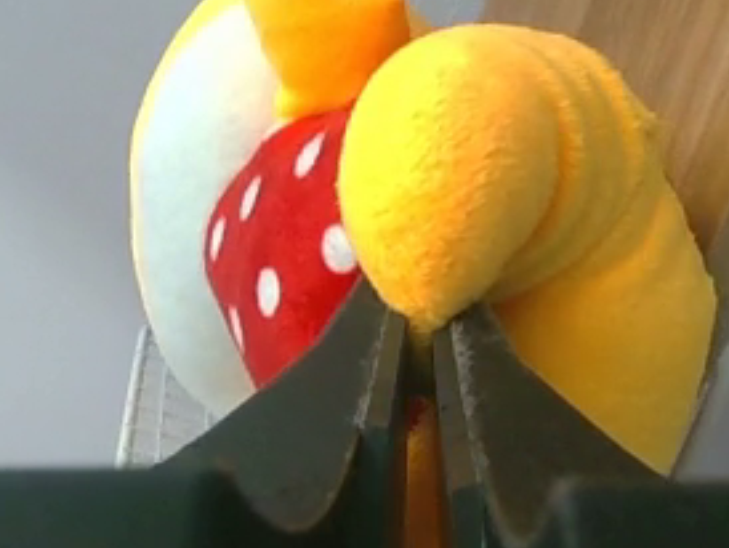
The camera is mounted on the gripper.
<question>The spot at [458, 440] and the spot at [184, 131]: which is further from the camera?</question>
<answer>It would be the spot at [184, 131].</answer>
<question>The spot at [698, 325] and the spot at [533, 379]: which is further from the camera?</question>
<answer>It would be the spot at [698, 325].</answer>
<question>The spot at [599, 389] and the spot at [658, 115]: which is further from the camera?</question>
<answer>It would be the spot at [658, 115].</answer>
